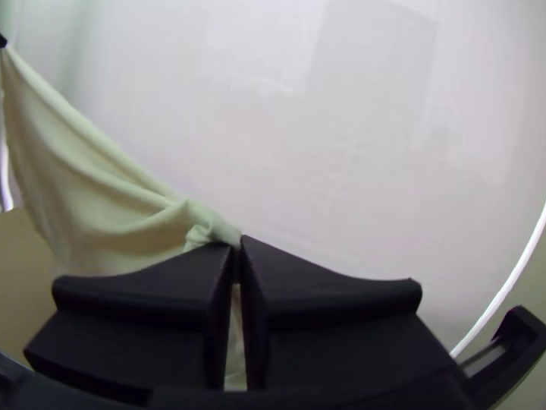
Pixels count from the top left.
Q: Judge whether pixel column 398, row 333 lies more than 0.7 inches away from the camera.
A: Yes
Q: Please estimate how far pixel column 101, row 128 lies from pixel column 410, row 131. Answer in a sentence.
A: Measured in 3D, the distance from pixel column 101, row 128 to pixel column 410, row 131 is 27.3 inches.
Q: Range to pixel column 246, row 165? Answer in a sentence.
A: Along the camera's viewing axis, pixel column 246, row 165 is 19.7 inches out.
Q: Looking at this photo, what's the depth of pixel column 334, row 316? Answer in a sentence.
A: Seen from the camera, pixel column 334, row 316 lies at a depth of 1.6 inches.
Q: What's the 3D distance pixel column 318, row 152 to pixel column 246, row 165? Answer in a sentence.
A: The direct distance between pixel column 318, row 152 and pixel column 246, row 165 works out to 5.5 inches.
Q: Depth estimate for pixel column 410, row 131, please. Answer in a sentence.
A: In camera coordinates, pixel column 410, row 131 has a depth of 16.7 inches.
